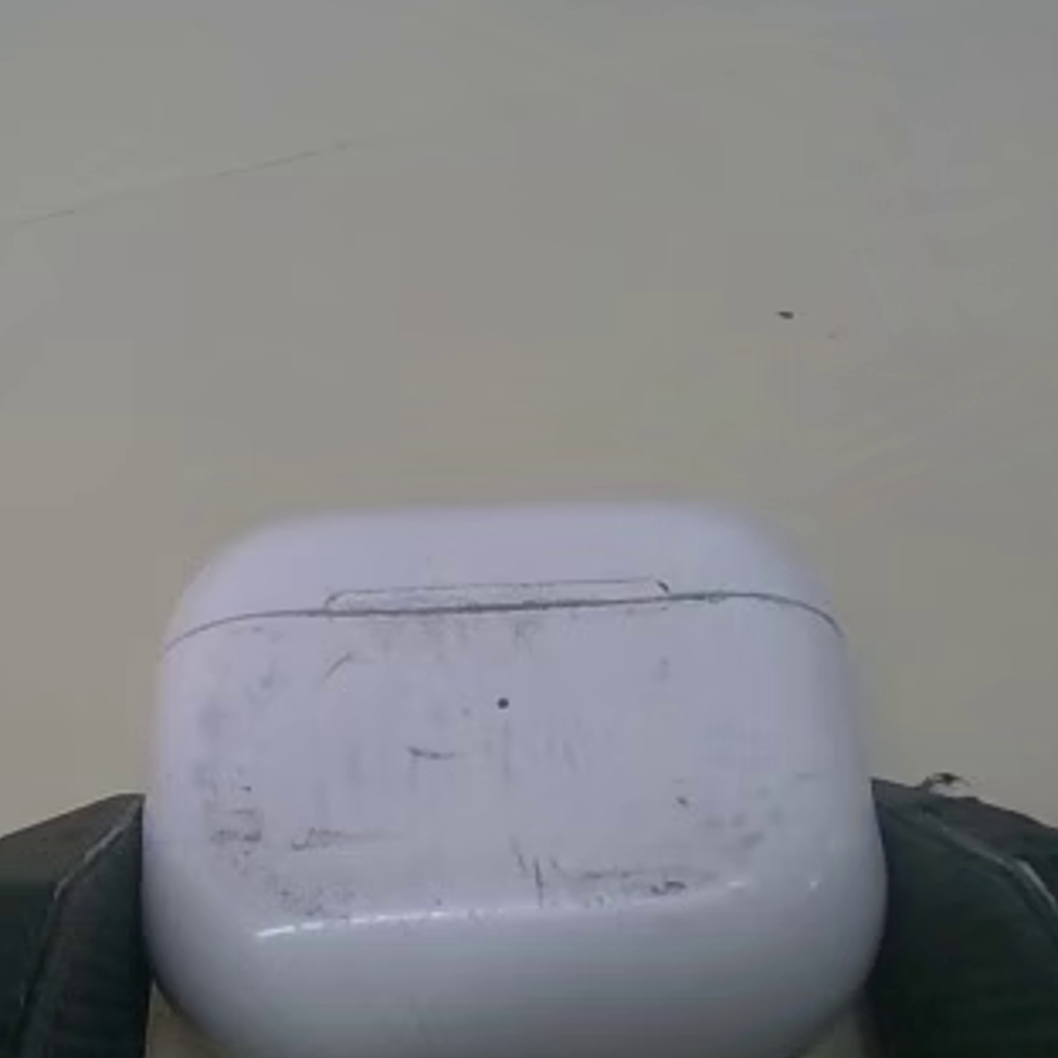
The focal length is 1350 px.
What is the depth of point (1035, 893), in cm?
7.4
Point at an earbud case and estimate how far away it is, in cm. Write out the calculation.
Position in the image: (510, 805)
Endpoints: (148, 807), (870, 788)
Size in pixels = sqrt((870 - 148)**2 + (807 - 788)**2) = 722 px
True size ~ 4.9 cm
Depth = focal length * true size / size in pixels = 1350 * 4.9 / 722 = 9.2 cm
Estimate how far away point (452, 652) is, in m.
0.09
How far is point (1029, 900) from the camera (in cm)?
7.3
